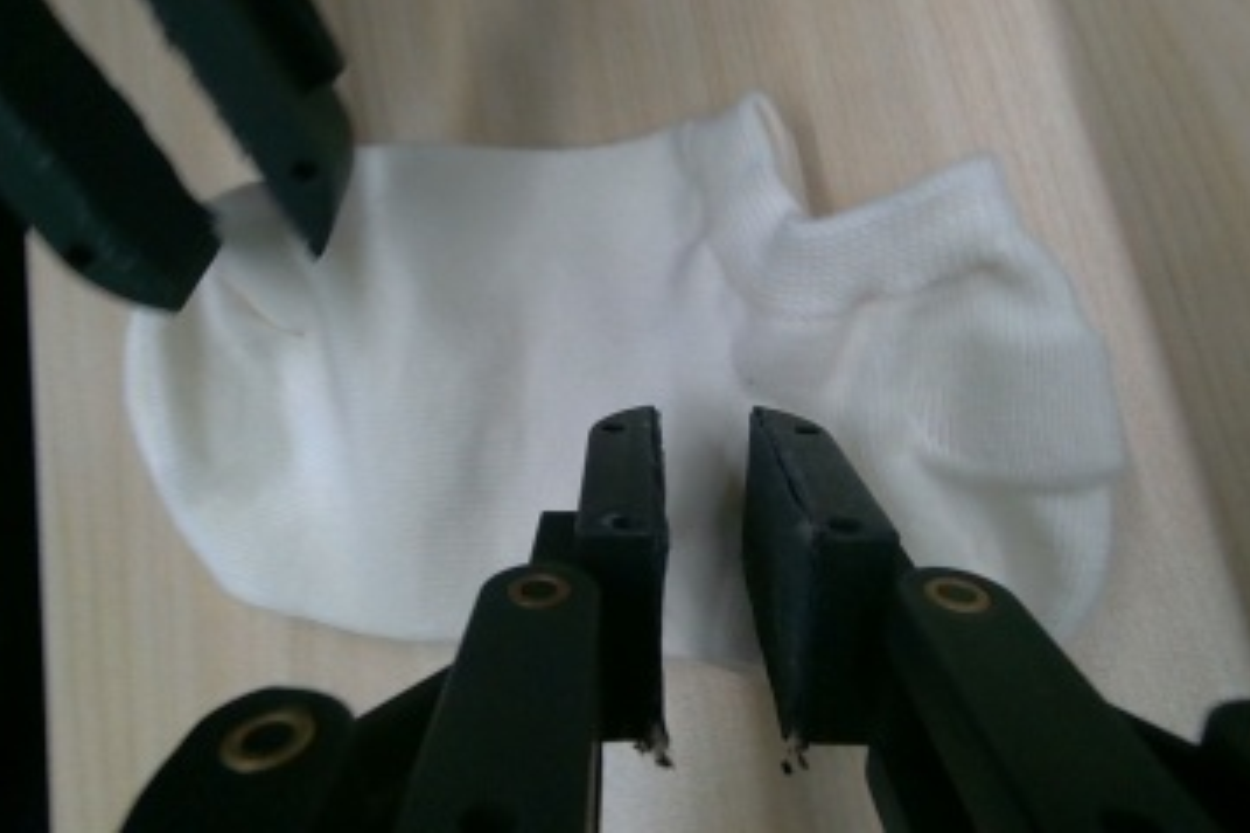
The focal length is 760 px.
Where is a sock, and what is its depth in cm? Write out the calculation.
Position in the image: (481, 449)
Edges: (135, 430), (1105, 353)
Span in the image = √((1105 - 135)² + (430 - 353)²) = 973 px
Actual span ≈ 16.7 cm
Distance from the camera = focal length · actual span / span in the image = 760 · 16.7 / 973 = 13.0 cm
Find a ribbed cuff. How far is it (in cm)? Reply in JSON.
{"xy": [901, 257], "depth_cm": 11.8}
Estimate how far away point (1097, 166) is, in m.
0.121
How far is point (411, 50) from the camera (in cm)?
15.1
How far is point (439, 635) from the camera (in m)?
0.131
